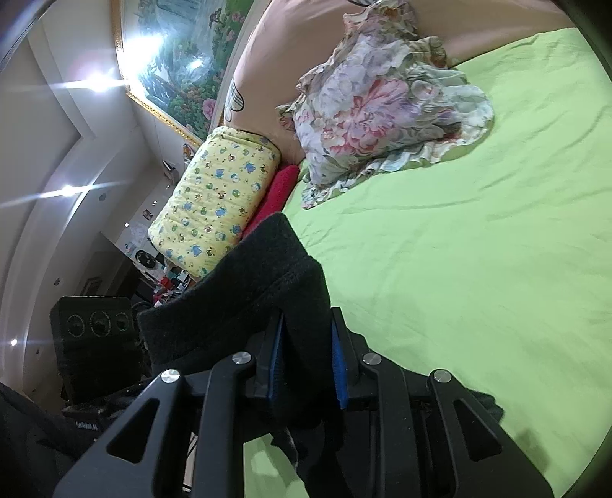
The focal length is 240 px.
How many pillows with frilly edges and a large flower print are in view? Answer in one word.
One
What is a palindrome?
A palindrome is a word or phrase that reads the same forwards and backwards.
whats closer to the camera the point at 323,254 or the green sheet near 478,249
Of the two, the point at 323,254 and the green sheet near 478,249, the one nearest the camera is the green sheet near 478,249.
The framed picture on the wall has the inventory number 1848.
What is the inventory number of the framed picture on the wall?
Its inventory number is 1848.
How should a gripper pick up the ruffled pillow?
Grip it gently, avoiding the frills.
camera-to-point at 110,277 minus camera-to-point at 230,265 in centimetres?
The front-to-back separation from the point at 230,265 back to the point at 110,277 is 343.0 cm.
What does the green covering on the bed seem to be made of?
It seems to be made of soft woven fabric.
